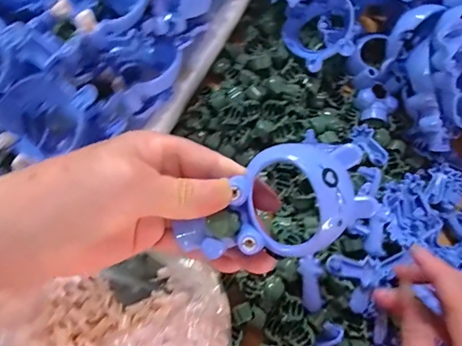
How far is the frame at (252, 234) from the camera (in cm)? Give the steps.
Edges: (174, 235), (352, 183)
Real span ~ 9.5 cm
Apparent span = sqrt((352 - 174)**2 + (235 - 183)**2) = 185 px
Focal length ~ 400 px
Depth = focal length * real span / apparent span = 400 * 9.5 / 185 = 20.5 cm
